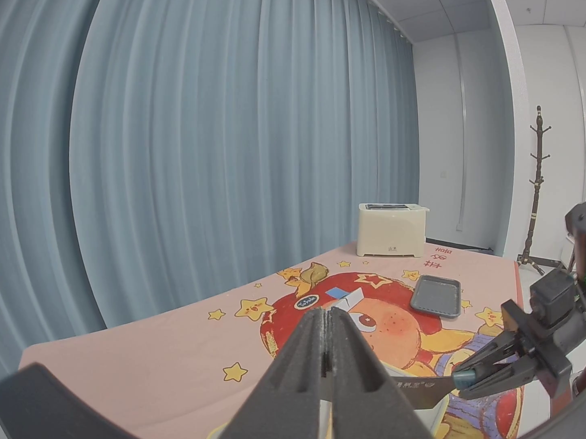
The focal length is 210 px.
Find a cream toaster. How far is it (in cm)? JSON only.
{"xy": [391, 228], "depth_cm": 64.7}
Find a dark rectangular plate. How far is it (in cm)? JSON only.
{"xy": [434, 295], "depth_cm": 42.6}
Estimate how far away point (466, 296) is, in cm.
40.6
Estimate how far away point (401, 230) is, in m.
0.641
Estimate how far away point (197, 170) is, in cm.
82.9
